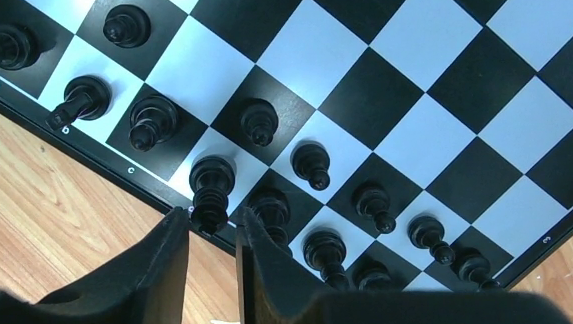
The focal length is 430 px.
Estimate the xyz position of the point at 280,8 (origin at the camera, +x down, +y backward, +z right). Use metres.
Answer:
(-0.058, -0.163, -0.003)

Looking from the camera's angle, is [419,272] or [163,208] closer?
[163,208]

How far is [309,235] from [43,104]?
12.9 centimetres

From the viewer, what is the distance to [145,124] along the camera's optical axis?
16.3 cm

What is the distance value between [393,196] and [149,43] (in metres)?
0.124

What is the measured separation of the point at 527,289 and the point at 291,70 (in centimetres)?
18.5

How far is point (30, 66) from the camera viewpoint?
6.16 inches

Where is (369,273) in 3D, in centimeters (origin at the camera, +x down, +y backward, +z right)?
(5.3, -21.2, 3.9)

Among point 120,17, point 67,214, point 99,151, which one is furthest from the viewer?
point 67,214

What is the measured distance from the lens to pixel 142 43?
15.7 cm

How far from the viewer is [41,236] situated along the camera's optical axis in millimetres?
202

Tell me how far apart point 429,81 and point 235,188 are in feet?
0.299

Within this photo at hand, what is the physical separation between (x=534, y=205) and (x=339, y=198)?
91 mm

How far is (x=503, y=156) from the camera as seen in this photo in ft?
0.657

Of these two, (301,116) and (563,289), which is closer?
(301,116)

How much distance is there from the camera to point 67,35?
15.5cm

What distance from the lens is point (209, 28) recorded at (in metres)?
0.161

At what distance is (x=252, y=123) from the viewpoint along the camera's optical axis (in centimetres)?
16.8

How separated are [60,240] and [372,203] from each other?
0.152m

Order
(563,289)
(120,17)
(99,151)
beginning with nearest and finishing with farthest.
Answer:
(120,17), (99,151), (563,289)

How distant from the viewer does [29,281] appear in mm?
210

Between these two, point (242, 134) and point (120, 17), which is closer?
point (120, 17)

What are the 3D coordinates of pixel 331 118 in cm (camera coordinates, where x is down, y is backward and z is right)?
(-1.8, -18.2, 1.8)
